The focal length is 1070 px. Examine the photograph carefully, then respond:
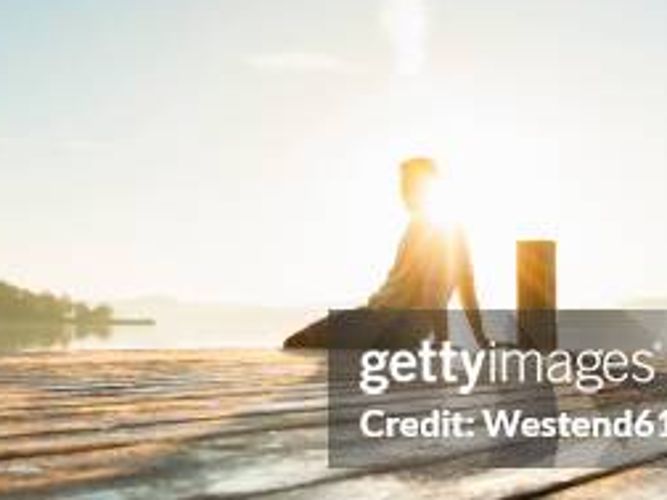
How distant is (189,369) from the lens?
6.42 metres

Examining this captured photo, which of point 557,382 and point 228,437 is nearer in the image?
point 228,437

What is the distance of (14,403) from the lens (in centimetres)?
386

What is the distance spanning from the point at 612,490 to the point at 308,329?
7.12 meters

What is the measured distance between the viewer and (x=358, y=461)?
8.64 ft

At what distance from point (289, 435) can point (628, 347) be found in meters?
5.22

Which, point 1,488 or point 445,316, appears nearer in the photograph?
point 1,488

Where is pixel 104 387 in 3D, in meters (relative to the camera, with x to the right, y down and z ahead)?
(-1.04, 0.63, 4.77)

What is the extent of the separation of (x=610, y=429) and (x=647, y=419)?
46 cm

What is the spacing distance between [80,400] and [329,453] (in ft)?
5.31

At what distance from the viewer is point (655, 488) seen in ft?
7.98

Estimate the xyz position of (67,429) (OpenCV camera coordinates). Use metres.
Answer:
(-0.77, 0.53, 3.05)

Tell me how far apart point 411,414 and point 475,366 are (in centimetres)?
301

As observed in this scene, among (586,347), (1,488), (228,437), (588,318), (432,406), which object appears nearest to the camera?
(1,488)

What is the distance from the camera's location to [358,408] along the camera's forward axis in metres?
3.98

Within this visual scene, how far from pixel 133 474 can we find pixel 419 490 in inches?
23.6

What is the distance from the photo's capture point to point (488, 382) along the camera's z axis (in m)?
5.76

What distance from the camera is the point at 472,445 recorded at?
3.07 meters

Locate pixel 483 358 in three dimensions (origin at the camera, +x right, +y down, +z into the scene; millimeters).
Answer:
(946, 703, 7166)

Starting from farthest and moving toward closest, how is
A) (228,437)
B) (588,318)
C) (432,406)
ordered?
(588,318) > (432,406) > (228,437)

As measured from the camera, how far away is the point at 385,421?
3516 mm

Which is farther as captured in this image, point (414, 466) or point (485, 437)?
point (485, 437)

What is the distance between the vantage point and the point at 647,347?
834 cm
